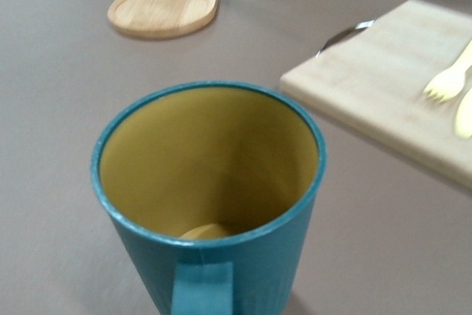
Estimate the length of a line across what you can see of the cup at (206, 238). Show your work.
Actual size ≈ 6.8 cm
Edge pixels: (139, 271), (319, 184)
Apparent size = √((319 − 139)² + (271 − 184)²) = 200 px
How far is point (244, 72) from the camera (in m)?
0.392
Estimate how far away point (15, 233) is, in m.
0.266
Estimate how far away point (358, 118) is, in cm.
31.4
